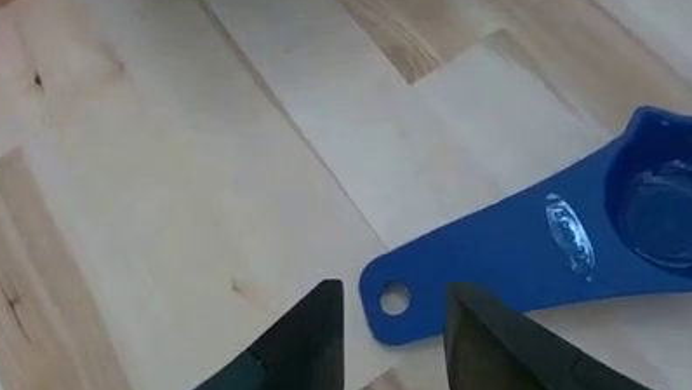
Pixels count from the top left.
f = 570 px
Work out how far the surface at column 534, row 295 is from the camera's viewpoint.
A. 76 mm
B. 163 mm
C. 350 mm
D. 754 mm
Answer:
B
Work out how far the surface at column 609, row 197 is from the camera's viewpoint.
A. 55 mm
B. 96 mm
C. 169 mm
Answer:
C
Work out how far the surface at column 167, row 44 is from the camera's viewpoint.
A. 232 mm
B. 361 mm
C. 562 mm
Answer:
A
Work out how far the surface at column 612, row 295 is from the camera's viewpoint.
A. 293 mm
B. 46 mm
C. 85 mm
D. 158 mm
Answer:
D
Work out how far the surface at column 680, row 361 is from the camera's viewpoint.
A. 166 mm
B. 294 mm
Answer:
A
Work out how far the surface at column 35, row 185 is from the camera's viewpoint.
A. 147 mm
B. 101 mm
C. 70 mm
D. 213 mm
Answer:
D
